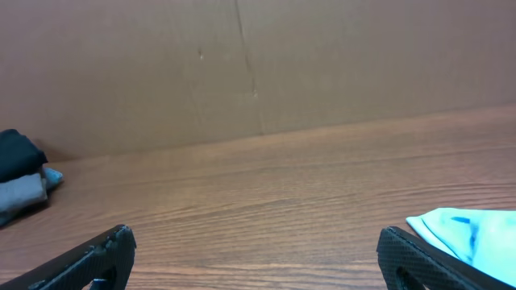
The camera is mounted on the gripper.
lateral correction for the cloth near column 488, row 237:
Right.
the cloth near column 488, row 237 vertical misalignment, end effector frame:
10 cm down.
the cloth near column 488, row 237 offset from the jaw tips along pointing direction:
10 cm.
